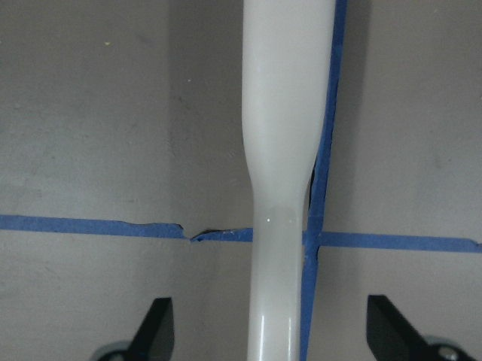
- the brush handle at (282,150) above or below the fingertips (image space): above
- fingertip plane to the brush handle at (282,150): 0.005 m
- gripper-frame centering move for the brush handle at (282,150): right by 0.006 m and up by 0.072 m
